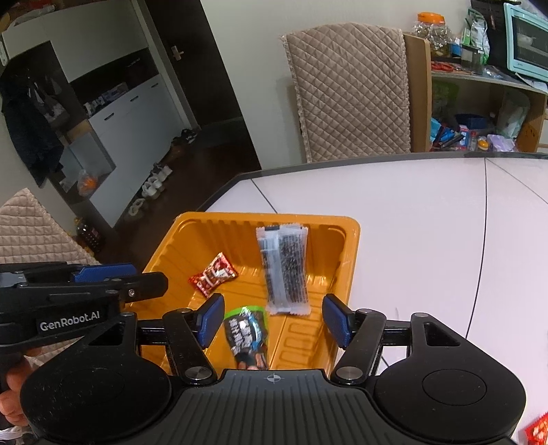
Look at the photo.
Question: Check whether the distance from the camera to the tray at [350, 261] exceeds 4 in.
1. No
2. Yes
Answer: 2. Yes

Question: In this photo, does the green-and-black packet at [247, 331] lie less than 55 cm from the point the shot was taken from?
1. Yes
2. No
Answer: 1. Yes

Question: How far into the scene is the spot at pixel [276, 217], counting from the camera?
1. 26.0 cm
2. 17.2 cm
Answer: 1. 26.0 cm

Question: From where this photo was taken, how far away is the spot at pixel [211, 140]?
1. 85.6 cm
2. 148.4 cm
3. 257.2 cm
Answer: 3. 257.2 cm

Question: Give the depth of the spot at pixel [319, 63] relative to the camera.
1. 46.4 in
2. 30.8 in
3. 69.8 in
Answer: 2. 30.8 in

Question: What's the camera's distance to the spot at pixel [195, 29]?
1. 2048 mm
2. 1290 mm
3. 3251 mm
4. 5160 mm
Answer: 1. 2048 mm

